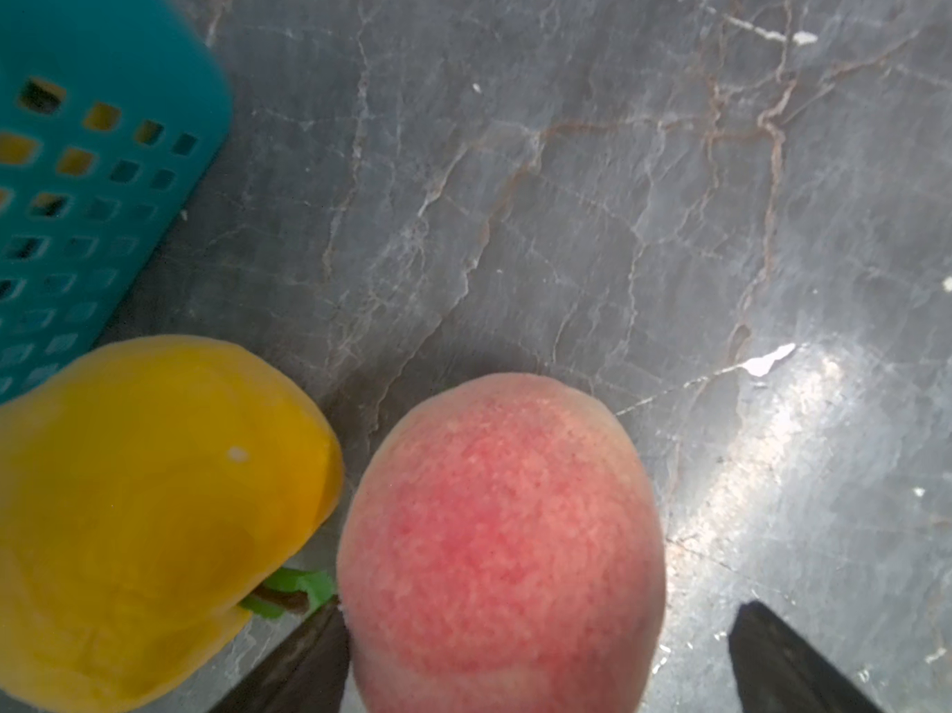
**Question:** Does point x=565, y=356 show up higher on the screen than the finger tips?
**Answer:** Yes

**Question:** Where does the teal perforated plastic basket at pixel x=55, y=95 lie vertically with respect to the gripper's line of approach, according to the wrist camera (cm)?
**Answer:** 9.0 centimetres up

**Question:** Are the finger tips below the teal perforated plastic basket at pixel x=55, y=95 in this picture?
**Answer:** Yes

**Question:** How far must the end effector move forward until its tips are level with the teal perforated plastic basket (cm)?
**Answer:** 3.3 centimetres

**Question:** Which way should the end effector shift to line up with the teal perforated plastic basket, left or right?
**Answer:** Left

